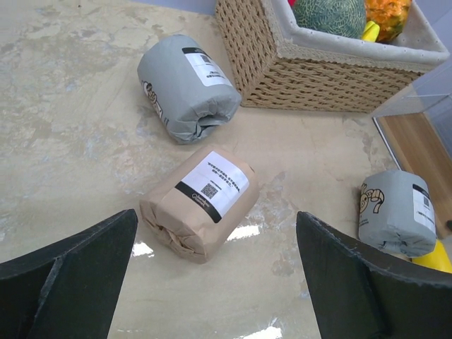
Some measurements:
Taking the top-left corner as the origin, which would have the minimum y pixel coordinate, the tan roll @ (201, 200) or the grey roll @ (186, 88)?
the grey roll
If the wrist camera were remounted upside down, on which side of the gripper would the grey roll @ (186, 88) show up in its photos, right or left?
right
